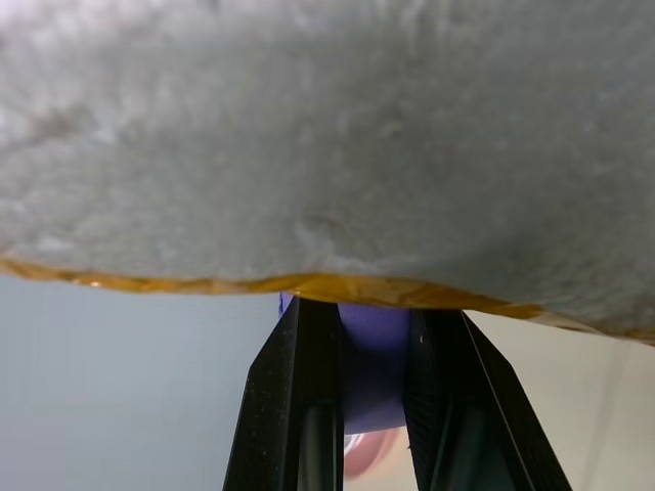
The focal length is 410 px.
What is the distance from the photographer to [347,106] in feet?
0.153

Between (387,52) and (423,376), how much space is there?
0.053 metres

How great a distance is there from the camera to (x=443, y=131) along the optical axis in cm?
4.8

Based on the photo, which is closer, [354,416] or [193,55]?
[193,55]

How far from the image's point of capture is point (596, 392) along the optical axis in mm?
287

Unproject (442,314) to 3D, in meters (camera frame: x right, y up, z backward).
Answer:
(0.022, -0.013, -0.076)

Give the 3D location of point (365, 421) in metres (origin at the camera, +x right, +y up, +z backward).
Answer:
(0.008, -0.035, -0.082)

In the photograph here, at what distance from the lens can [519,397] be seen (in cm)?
6.4

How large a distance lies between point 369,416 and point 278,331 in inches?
1.09

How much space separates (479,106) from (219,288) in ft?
0.146

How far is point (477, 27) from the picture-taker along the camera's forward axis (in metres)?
0.043

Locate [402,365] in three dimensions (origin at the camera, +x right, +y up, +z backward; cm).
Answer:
(1.5, -2.4, -8.0)

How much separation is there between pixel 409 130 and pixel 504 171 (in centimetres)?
1.3

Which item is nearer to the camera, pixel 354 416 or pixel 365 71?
pixel 365 71

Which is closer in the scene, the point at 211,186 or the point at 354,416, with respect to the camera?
the point at 211,186

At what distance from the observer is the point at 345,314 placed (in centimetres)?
7.8

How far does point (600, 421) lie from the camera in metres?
0.281

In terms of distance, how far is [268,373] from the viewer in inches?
2.50

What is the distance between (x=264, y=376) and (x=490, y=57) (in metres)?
0.053

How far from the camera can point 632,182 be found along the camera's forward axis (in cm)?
4.9
